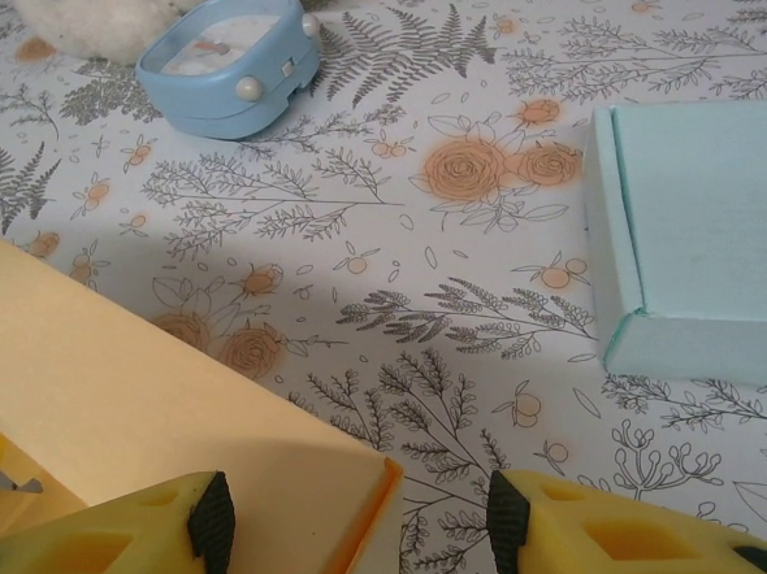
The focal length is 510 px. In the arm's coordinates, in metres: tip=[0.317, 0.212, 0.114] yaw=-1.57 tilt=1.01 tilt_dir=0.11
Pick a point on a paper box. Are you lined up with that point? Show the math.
Paper box: pixel (104, 407)
Where the gripper would land if lowered vertically: (364, 499)
Offset right in the image ~ -0.058 m
Offset up in the image ~ 0.023 m
Image right, in the arm's axes = (cos(yaw), sin(yaw)) = (cos(-1.57), sin(-1.57)) = (0.001, -1.000)
Image up, in the arm's axes = (-sin(yaw), cos(yaw)) = (1.000, 0.001)
Move = offset right * image right + offset up * image up = -0.058 * (0.001, -1.000) + 0.023 * (1.000, 0.001) = (0.023, 0.058) m
Target = tip + move = (0.317, 0.212) + (0.023, 0.058) = (0.340, 0.270) m
Length of the move = sqrt(0.023**2 + 0.058**2) = 0.062 m
Lined up (within 0.02 m)? 0.062 >= 0.02, so no
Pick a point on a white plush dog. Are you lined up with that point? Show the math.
White plush dog: pixel (89, 24)
Where the gripper would land if lowered vertically: (364, 499)
Offset right in the image ~ -0.185 m
Offset up in the image ~ 0.318 m
Image right, in the arm's axes = (cos(yaw), sin(yaw)) = (cos(-1.57), sin(-1.57)) = (0.001, -1.000)
Image up, in the arm's axes = (-sin(yaw), cos(yaw)) = (1.000, 0.001)
Move = offset right * image right + offset up * image up = -0.185 * (0.001, -1.000) + 0.318 * (1.000, 0.001) = (0.318, 0.185) m
Target = tip + move = (0.317, 0.212) + (0.318, 0.185) = (0.635, 0.397) m
Length of the move = sqrt(0.318**2 + 0.185**2) = 0.368 m
Lined up (within 0.02 m)? 0.368 >= 0.02, so no
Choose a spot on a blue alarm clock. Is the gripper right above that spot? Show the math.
Blue alarm clock: pixel (222, 74)
Where the gripper would land if lowered vertically: (364, 499)
Offset right in the image ~ -0.074 m
Offset up in the image ~ 0.218 m
Image right, in the arm's axes = (cos(yaw), sin(yaw)) = (cos(-1.57), sin(-1.57)) = (0.001, -1.000)
Image up, in the arm's axes = (-sin(yaw), cos(yaw)) = (1.000, 0.001)
Move = offset right * image right + offset up * image up = -0.074 * (0.001, -1.000) + 0.218 * (1.000, 0.001) = (0.218, 0.074) m
Target = tip + move = (0.317, 0.212) + (0.218, 0.074) = (0.535, 0.286) m
Length of the move = sqrt(0.218**2 + 0.074**2) = 0.230 m
Lined up (within 0.02 m)? 0.230 >= 0.02, so no
